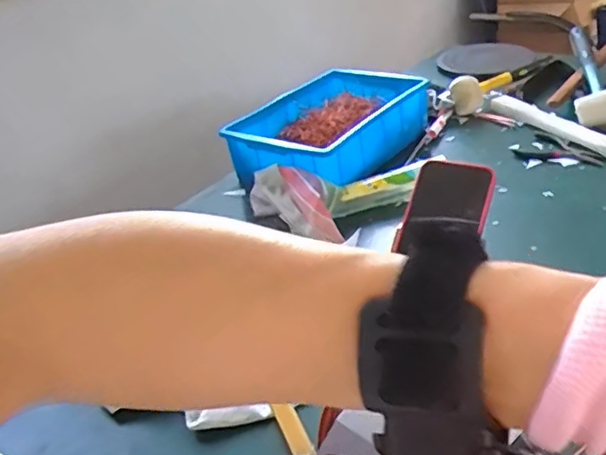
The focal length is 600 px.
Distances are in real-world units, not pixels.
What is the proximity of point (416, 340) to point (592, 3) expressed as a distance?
1887mm

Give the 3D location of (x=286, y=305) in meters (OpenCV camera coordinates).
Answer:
(-0.005, 0.024, 0.191)

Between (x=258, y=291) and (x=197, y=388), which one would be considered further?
(x=197, y=388)

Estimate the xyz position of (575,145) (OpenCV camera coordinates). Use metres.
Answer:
(0.389, -0.116, 0.821)

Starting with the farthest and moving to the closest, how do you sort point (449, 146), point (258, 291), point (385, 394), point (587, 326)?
point (449, 146), point (258, 291), point (385, 394), point (587, 326)

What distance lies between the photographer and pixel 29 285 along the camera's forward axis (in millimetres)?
216

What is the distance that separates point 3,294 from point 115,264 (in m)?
0.040

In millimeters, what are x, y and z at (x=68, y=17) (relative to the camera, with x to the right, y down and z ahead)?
(-343, -310, 910)

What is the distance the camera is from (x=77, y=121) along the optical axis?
1.150 metres

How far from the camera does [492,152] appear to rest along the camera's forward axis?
33.68 inches

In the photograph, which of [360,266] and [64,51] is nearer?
[360,266]

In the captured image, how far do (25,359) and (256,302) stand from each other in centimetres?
8.1

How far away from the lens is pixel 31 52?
3.080 feet

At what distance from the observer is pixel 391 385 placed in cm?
17.0

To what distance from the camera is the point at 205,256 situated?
0.664ft

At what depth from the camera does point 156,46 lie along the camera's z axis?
3.536 ft

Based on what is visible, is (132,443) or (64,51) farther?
(64,51)

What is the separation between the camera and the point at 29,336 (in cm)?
21.2

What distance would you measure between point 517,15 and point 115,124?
119.7cm

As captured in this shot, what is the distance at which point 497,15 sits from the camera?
68.13 inches

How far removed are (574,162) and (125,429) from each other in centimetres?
63.2

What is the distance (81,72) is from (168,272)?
3.076ft

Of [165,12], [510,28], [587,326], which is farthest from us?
[510,28]
